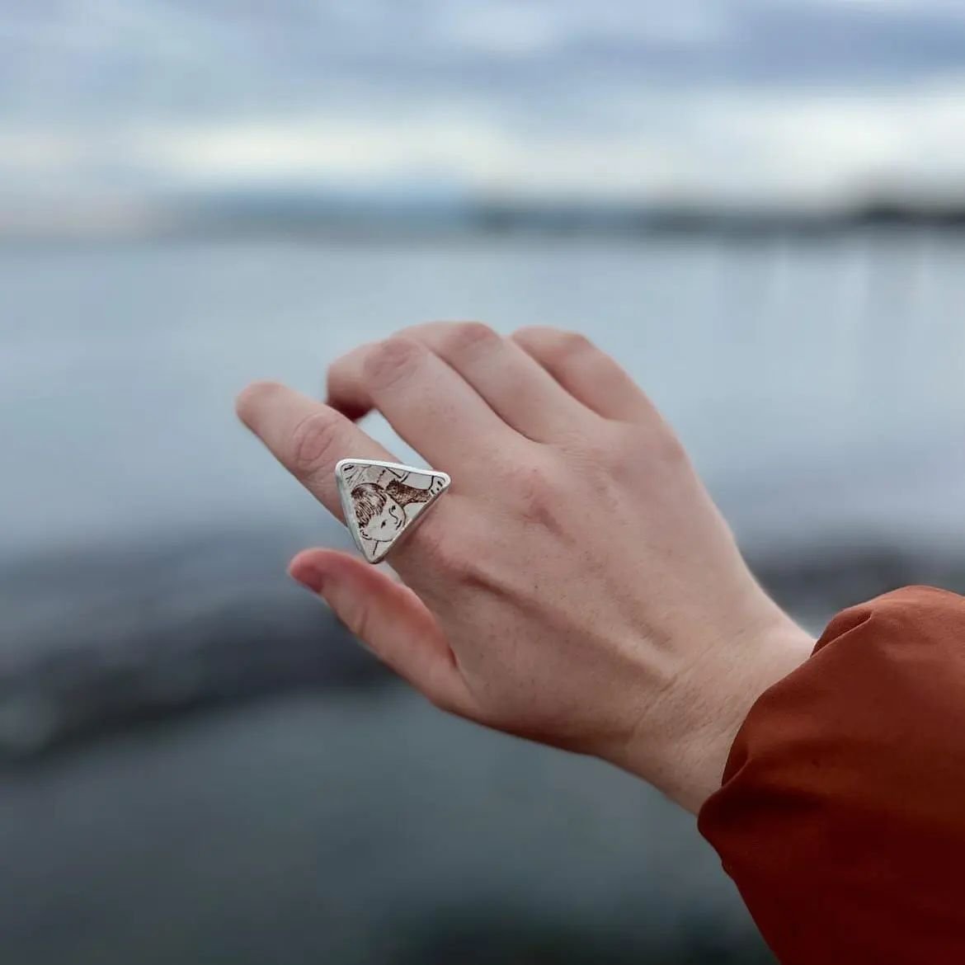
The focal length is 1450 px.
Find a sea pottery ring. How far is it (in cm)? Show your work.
Position in the image: (384, 501)
Edges: (345, 521), (444, 473)
Apparent size = sqrt((444 - 345)^2 + (521 - 473)^2) = 110 px
True size: about 2.0 cm
Depth = focal length * true size / apparent size = 1450 * 2.0 / 110 = 26.4 cm
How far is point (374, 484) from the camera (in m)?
0.26
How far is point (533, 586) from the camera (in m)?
0.27
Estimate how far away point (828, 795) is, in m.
0.22
